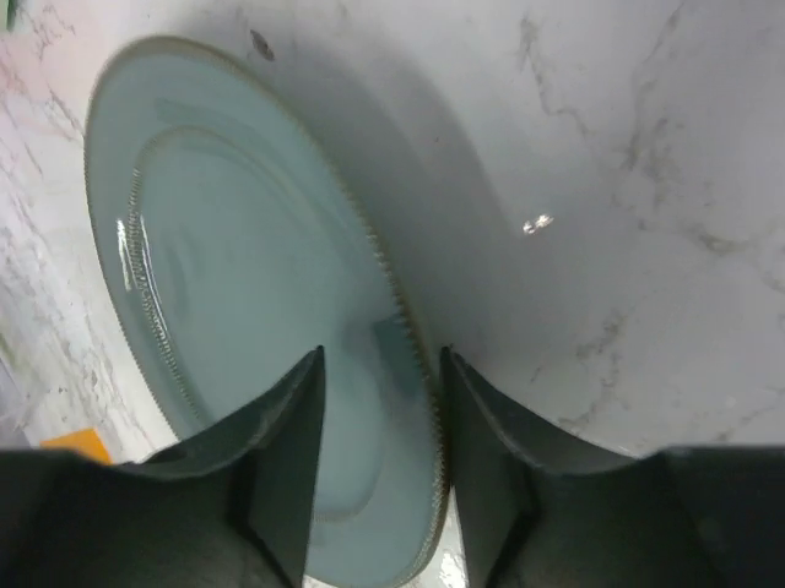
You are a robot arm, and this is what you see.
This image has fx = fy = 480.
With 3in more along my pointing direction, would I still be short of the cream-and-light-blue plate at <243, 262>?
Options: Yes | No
No
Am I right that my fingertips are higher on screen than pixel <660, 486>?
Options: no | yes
yes
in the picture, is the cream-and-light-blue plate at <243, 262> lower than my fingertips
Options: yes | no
no
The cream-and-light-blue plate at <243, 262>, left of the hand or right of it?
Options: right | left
left
